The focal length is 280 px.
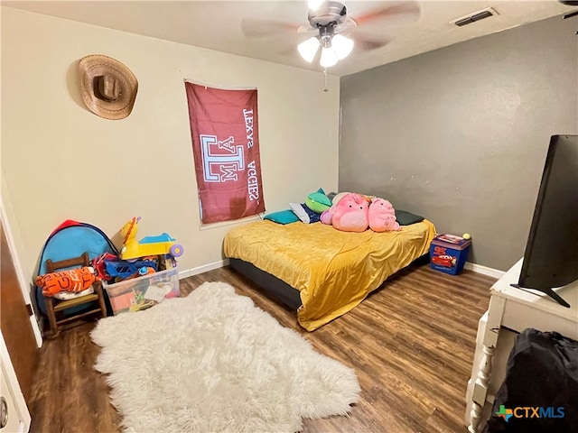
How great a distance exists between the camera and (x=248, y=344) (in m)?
1.89

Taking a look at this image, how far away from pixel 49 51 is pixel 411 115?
137 inches

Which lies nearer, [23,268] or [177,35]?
[23,268]

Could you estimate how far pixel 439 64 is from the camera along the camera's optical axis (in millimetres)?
2969

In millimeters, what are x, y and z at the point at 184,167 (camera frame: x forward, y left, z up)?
(2850, 1074, 507)

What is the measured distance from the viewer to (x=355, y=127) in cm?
391

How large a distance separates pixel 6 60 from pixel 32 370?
6.90 ft

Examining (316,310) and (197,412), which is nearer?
(197,412)

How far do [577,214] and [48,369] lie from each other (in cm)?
290

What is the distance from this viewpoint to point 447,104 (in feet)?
9.75

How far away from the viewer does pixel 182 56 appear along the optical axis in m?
2.67

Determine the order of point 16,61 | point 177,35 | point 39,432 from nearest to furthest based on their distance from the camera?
point 39,432
point 16,61
point 177,35

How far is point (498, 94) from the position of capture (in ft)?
8.63

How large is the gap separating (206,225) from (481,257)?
300cm

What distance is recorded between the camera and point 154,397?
4.92 ft

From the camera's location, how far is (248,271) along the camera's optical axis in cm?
283

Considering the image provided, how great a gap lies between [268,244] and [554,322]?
77.8 inches

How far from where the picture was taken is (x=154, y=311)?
2271mm

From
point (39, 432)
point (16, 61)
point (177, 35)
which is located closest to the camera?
point (39, 432)

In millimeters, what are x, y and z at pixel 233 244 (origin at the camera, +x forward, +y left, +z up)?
(3012, 604, -300)

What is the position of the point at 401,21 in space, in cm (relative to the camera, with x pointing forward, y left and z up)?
(223, -91, 158)

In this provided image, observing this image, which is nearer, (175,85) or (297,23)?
(297,23)

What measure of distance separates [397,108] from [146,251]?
126 inches
